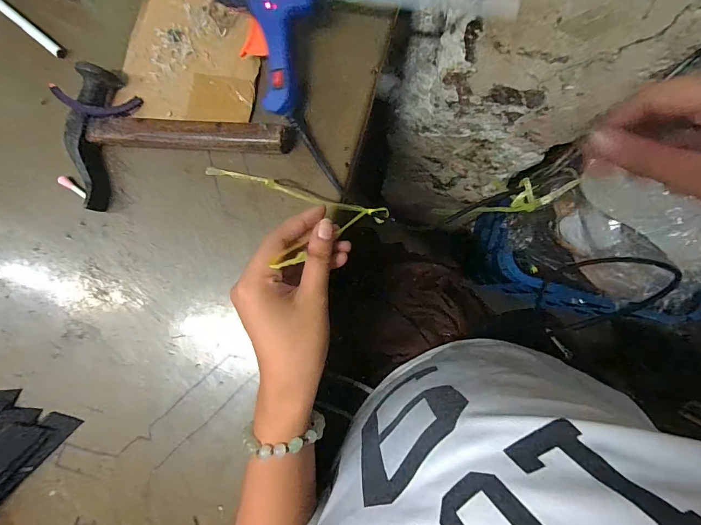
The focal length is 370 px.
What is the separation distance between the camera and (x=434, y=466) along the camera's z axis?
7.47 inches

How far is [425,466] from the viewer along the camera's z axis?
19.4cm

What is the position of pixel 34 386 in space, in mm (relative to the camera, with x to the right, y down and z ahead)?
(-272, 107, 323)

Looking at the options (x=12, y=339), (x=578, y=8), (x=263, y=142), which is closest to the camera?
(x=578, y=8)

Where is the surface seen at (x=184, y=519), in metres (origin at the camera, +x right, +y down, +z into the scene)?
(-0.135, 0.210, 0.306)

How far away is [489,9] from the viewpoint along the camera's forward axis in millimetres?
254

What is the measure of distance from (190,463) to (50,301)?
186 mm

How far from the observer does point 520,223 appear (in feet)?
2.173

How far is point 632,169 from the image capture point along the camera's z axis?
211 millimetres

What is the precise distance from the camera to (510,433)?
0.179 meters

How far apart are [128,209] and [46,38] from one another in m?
0.177

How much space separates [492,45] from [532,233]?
1.432 ft

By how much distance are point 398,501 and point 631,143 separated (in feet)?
0.761

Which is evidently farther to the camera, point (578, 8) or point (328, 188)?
point (328, 188)

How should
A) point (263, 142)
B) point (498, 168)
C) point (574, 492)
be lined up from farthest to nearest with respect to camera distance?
point (498, 168) > point (263, 142) > point (574, 492)

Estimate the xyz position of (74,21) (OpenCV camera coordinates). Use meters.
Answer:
(-0.256, -0.224, 0.343)

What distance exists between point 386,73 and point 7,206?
1.270ft

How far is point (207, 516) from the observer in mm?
306

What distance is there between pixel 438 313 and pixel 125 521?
1.144 ft

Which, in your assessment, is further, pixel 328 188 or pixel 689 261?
pixel 689 261

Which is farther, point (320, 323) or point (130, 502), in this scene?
point (130, 502)

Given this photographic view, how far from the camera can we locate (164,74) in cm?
32.8

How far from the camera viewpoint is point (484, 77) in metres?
0.327
